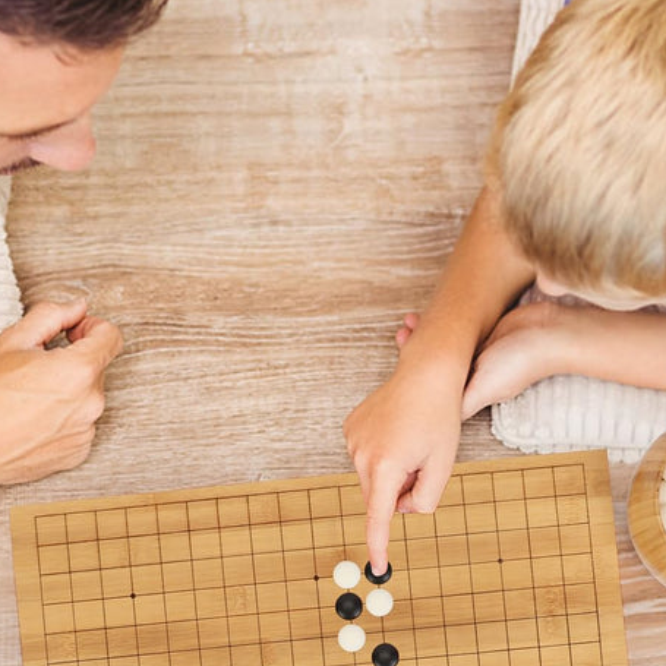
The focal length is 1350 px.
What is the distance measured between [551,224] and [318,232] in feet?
1.30

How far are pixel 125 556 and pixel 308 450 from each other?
0.66 ft

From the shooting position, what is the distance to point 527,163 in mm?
931

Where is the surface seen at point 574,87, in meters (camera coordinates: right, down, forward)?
(0.16, -0.16, 0.91)

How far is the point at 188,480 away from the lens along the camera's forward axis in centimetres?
122

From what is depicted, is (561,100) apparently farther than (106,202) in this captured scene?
No

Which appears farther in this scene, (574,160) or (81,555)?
(81,555)

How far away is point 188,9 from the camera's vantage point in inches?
53.3

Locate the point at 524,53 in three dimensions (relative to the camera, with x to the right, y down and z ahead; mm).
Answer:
(179, -261, 1308)

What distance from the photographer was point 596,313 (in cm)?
122

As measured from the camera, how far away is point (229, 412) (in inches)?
48.8

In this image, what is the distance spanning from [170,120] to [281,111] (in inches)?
4.3

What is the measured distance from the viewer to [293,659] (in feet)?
3.72

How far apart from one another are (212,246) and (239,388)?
0.47ft

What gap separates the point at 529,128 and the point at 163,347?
46cm

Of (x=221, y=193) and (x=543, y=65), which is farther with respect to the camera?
(x=221, y=193)

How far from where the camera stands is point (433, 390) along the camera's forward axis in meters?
1.16

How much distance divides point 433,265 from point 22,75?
50cm

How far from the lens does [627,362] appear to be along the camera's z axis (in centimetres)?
121

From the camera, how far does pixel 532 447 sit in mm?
1233

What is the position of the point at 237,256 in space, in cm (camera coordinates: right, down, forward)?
(-9, -7, 129)
